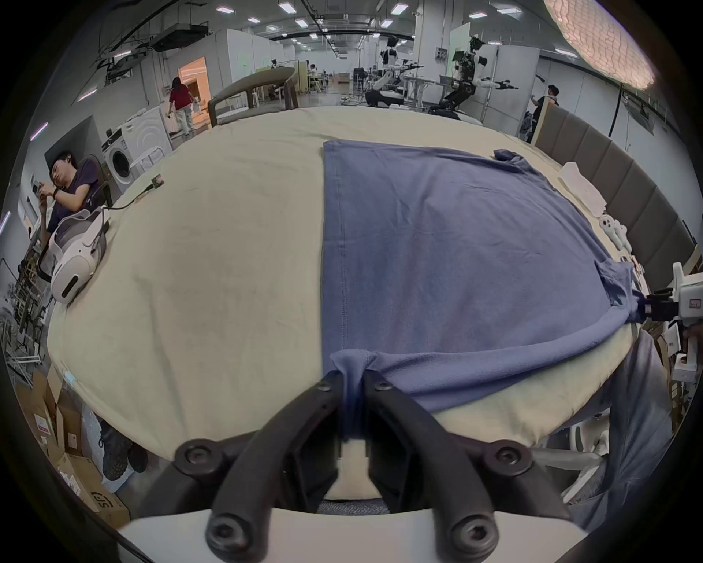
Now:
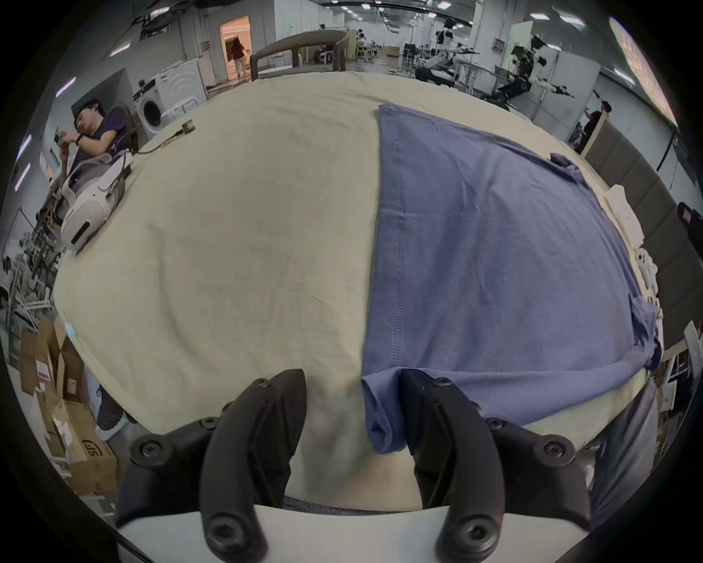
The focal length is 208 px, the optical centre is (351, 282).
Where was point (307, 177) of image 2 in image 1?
[263, 222]
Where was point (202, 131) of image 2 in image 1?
[170, 184]
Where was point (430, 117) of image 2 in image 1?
[371, 145]
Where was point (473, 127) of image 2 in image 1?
[413, 146]
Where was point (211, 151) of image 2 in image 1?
[181, 205]
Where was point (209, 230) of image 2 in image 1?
[189, 276]
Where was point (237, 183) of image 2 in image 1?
[207, 233]
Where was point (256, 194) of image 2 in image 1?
[223, 242]
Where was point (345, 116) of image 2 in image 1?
[294, 158]
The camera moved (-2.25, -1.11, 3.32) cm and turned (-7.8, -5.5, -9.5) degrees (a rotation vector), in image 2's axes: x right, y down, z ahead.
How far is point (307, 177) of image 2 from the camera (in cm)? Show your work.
In image 1: (263, 222)
Lens distortion: too large to triangulate
Estimated depth ≈ 18.5 cm
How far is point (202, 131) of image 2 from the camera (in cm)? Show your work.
In image 1: (170, 184)
Lens distortion: too large to triangulate
Estimated depth ≈ 28.4 cm
